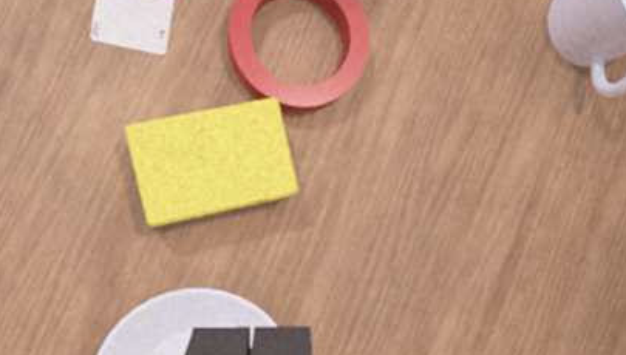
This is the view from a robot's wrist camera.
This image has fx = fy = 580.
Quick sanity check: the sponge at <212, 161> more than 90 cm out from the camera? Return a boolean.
false
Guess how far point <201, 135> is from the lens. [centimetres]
~40.3 cm
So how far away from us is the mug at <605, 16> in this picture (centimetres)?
~45.7 cm
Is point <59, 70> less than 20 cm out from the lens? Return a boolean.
false
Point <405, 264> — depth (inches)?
~18.4 in
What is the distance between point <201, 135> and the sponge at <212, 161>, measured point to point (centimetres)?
~1.9 cm
